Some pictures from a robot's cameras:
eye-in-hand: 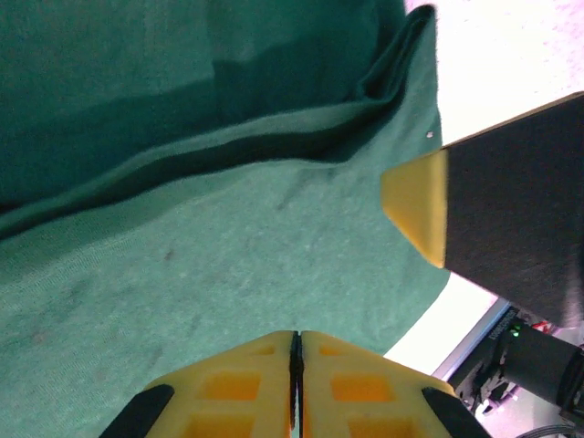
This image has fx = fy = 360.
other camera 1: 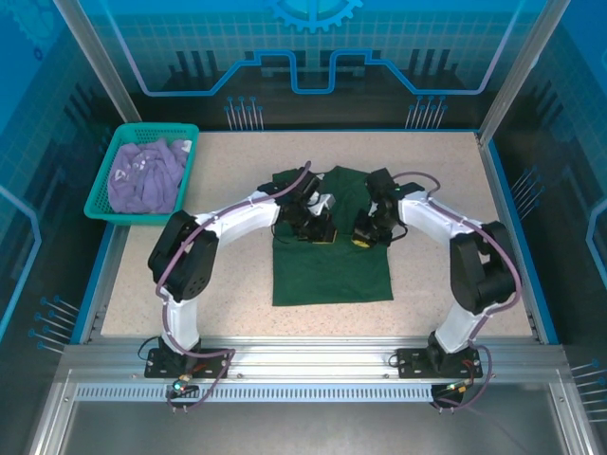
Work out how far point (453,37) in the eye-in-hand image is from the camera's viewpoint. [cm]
22.6 cm.

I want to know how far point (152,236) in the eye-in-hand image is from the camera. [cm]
14.3 cm.

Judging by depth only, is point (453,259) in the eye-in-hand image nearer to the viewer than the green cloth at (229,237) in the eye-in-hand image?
Yes.

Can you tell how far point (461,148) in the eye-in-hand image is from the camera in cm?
9.4 cm.

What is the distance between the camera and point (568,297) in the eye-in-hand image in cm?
8.8 cm.

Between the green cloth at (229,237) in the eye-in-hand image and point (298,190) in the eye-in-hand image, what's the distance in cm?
4.3 cm.

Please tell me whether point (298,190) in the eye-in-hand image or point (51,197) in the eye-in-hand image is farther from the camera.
Point (298,190) in the eye-in-hand image.

